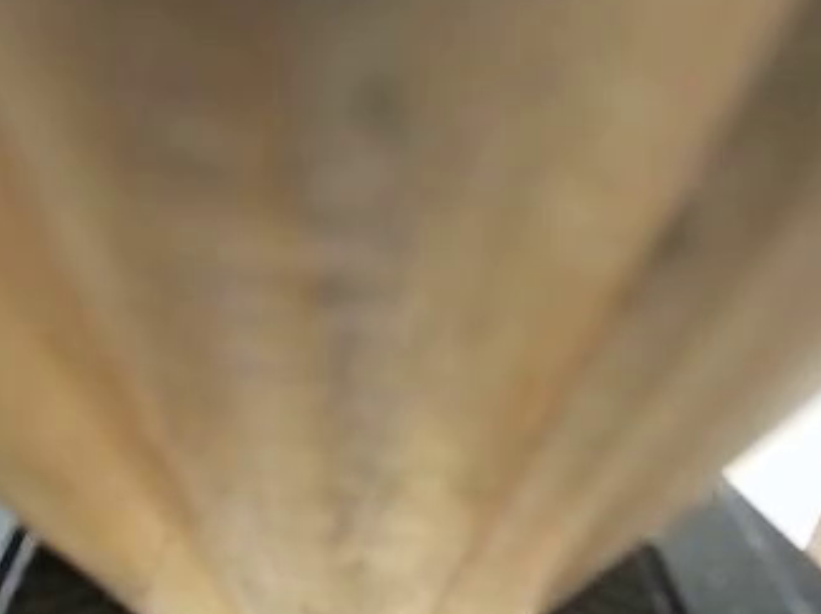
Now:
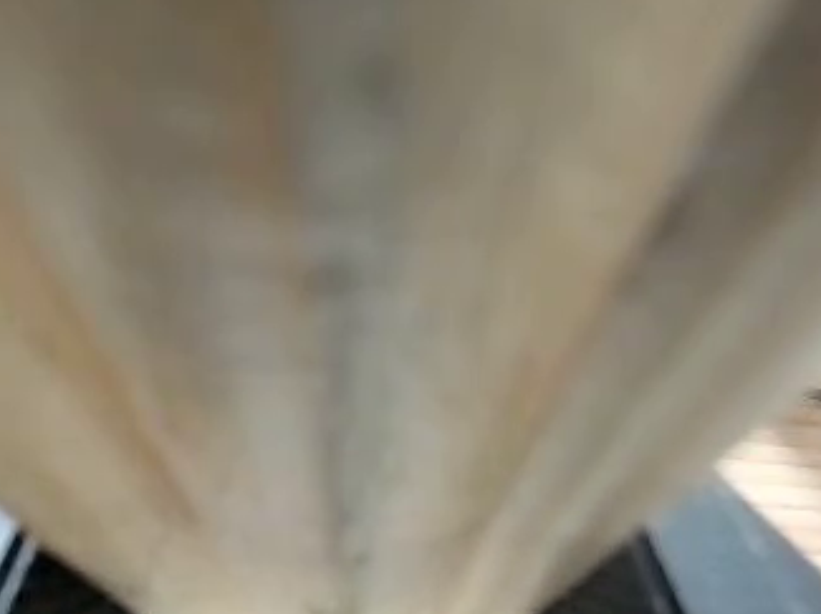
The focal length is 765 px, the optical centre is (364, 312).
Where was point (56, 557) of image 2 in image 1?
on the gripper
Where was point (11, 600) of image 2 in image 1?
on the gripper
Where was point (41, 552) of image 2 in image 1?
on the gripper
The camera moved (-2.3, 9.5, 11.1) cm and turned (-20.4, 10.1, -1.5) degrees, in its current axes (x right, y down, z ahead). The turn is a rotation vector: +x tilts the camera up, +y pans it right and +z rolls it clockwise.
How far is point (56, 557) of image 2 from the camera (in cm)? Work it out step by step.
In image 1: it moves with the camera, so can't triangulate
Estimated depth ≈ 6.8 cm
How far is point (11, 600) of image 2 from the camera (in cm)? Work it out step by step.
In image 1: it moves with the camera, so can't triangulate
Estimated depth ≈ 6.1 cm
